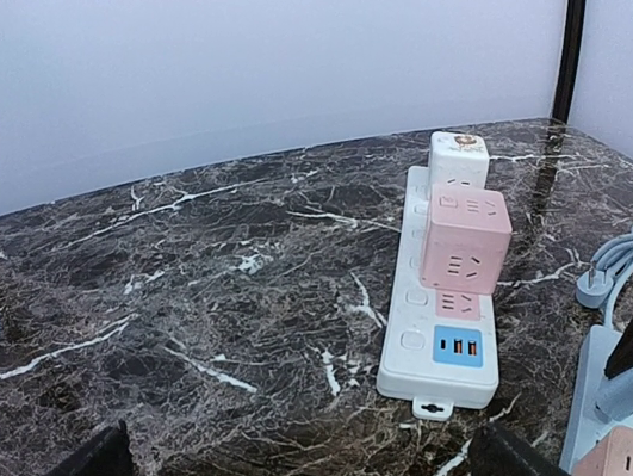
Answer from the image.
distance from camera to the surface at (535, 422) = 23.1 centimetres
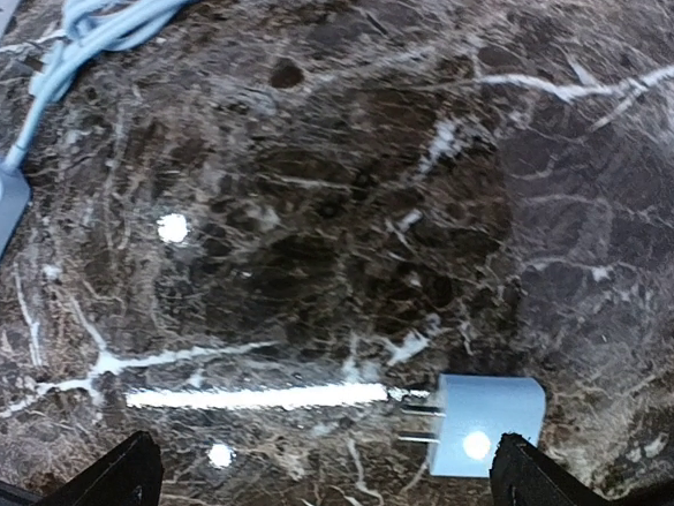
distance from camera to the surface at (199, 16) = 17.6 centimetres
